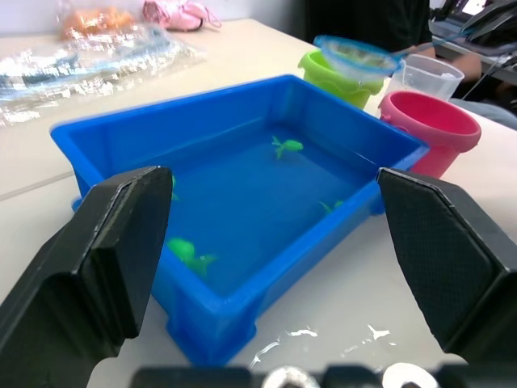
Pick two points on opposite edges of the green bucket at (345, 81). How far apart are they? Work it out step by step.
Physical span ≈ 10.8 cm
Endpoints: (300, 60), (373, 95)
Apparent span = √((373 - 300)² + (95 - 60)²) = 81 px
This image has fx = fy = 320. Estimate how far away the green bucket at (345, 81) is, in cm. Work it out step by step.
Depth = focal length · physical span / apparent span = 320 · 10.8 / 81 = 42.7 cm
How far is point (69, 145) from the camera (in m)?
0.22
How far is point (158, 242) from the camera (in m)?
0.09
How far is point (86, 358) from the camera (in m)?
0.06
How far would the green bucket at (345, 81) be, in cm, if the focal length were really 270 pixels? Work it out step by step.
Depth = focal length · physical span / apparent span = 270 · 10.8 / 81 = 36.0 cm
